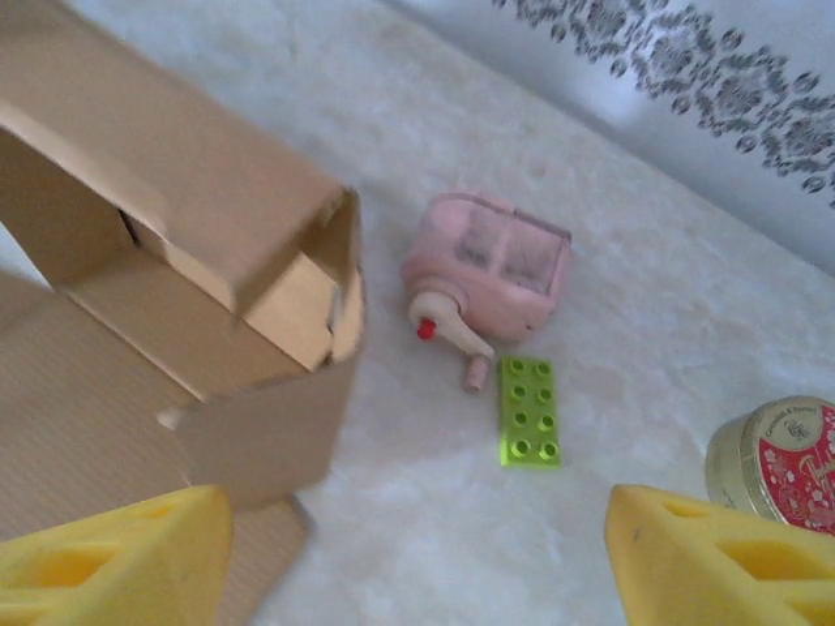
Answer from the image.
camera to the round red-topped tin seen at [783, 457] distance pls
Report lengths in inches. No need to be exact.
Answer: 11 in
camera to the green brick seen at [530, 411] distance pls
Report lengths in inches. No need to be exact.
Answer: 11 in
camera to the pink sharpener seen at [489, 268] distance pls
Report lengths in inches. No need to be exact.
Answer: 11 in
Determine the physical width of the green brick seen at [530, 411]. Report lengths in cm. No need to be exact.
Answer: 3 cm
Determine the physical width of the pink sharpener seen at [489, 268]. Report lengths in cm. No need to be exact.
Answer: 9 cm
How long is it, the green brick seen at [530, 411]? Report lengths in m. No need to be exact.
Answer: 0.06 m
